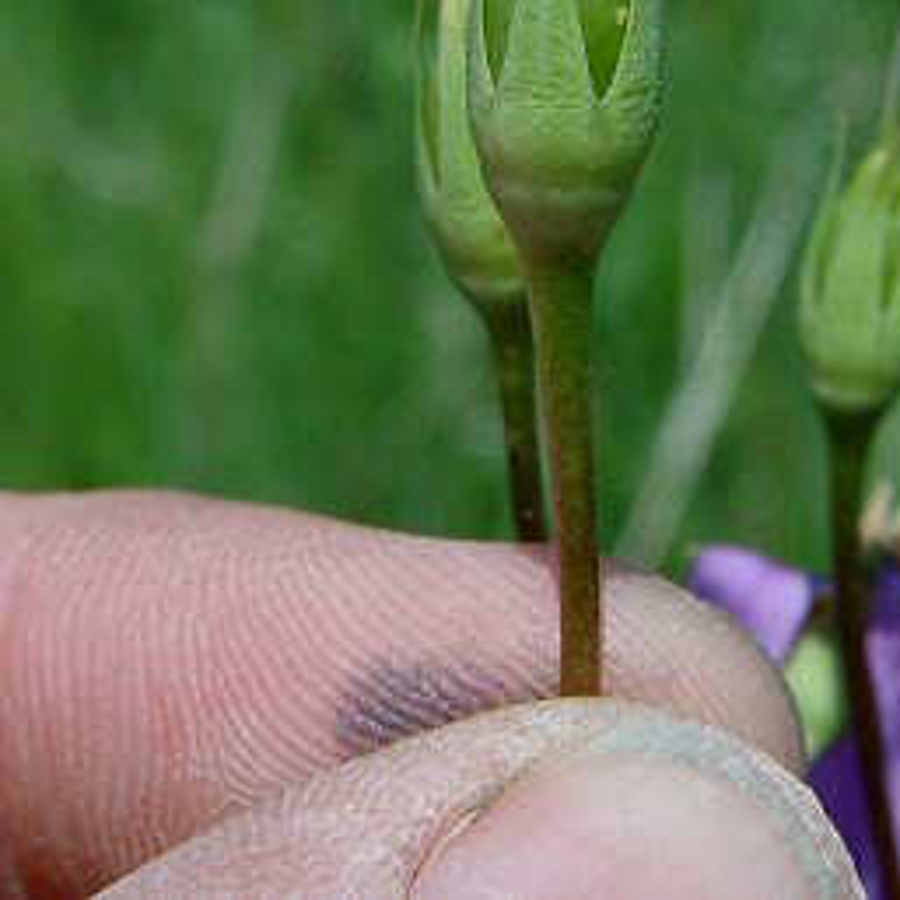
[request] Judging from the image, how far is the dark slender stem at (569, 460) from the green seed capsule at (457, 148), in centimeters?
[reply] Roughly 1.8 centimetres
